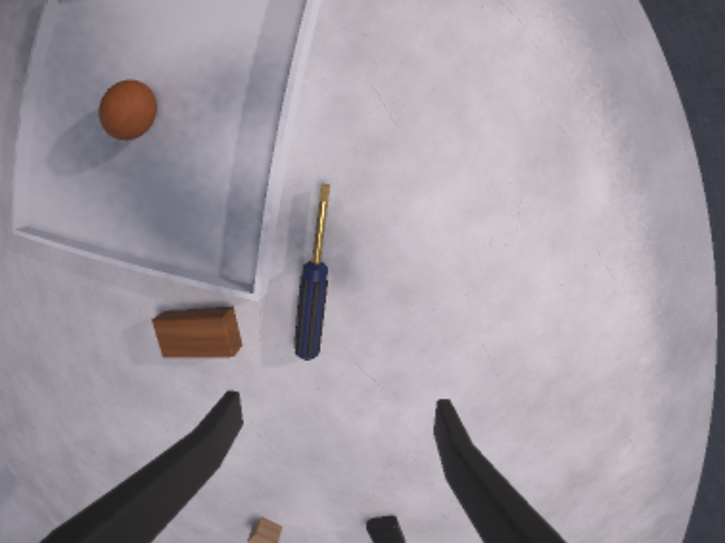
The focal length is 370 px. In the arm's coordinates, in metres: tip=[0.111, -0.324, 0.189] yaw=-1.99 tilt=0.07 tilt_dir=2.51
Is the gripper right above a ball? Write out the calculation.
Ball: pixel (127, 110)
Spot straight below the gripper: (354, 303)
Error right in the image ≈ -0.134 m
Error up in the image ≈ 0.124 m
Image right, in the arm's axes = (cos(yaw), sin(yaw)) = (cos(-1.99), sin(-1.99)) = (-0.407, -0.913)
Image up, in the arm's axes = (-sin(yaw), cos(yaw)) = (0.913, -0.407)
Move = error right · image right + error up · image up = -0.134 · (-0.407, -0.913) + 0.124 · (0.913, -0.407) = (0.168, 0.072) m
Goal = tip + move = (0.111, -0.324) + (0.168, 0.072) = (0.279, -0.252) m
Distance to move = √(0.168² + 0.072²) = 0.183 m
Lined up (within 0.02 m)? 0.183 ≥ 0.02, so no
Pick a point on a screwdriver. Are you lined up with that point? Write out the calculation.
Screwdriver: pixel (313, 290)
Spot straight below the gripper: (354, 303)
Error right in the image ≈ -0.024 m
Error up in the image ≈ 0.014 m
Image right, in the arm's axes = (cos(yaw), sin(yaw)) = (cos(-1.99), sin(-1.99)) = (-0.407, -0.913)
Image up, in the arm's axes = (-sin(yaw), cos(yaw)) = (0.913, -0.407)
Move = error right · image right + error up · image up = -0.024 · (-0.407, -0.913) + 0.014 · (0.913, -0.407) = (0.023, 0.016) m
Goal = tip + move = (0.111, -0.324) + (0.023, 0.016) = (0.134, -0.308) m
Distance to move = √(0.023² + 0.016²) = 0.028 m
Lined up (within 0.02 m)? 0.028 ≥ 0.02, so no
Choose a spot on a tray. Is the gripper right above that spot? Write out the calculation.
Tray: pixel (202, 125)
Spot straight below the gripper: (354, 303)
Error right in the image ≈ -0.099 m
Error up in the image ≈ 0.115 m
Image right, in the arm's axes = (cos(yaw), sin(yaw)) = (cos(-1.99), sin(-1.99)) = (-0.407, -0.913)
Image up, in the arm's axes = (-sin(yaw), cos(yaw)) = (0.913, -0.407)
Move = error right · image right + error up · image up = -0.099 · (-0.407, -0.913) + 0.115 · (0.913, -0.407) = (0.145, 0.044) m
Goal = tip + move = (0.111, -0.324) + (0.145, 0.044) = (0.256, -0.280) m
Distance to move = √(0.145² + 0.044²) = 0.152 m
Lined up (within 0.02 m)? 0.152 ≥ 0.02, so no
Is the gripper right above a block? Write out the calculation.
Block: pixel (198, 332)
Spot straight below the gripper: (354, 303)
Error right in the image ≈ -0.102 m
Error up in the image ≈ -0.018 m
Image right, in the arm's axes = (cos(yaw), sin(yaw)) = (cos(-1.99), sin(-1.99)) = (-0.407, -0.913)
Image up, in the arm's axes = (-sin(yaw), cos(yaw)) = (0.913, -0.407)
Move = error right · image right + error up · image up = -0.102 · (-0.407, -0.913) + (-0.018) · (0.913, -0.407) = (0.025, 0.100) m
Goal = tip + move = (0.111, -0.324) + (0.025, 0.100) = (0.136, -0.224) m
Distance to move = √(0.025² + 0.100²) = 0.103 m
Lined up (within 0.02 m)? 0.103 ≥ 0.02, so no
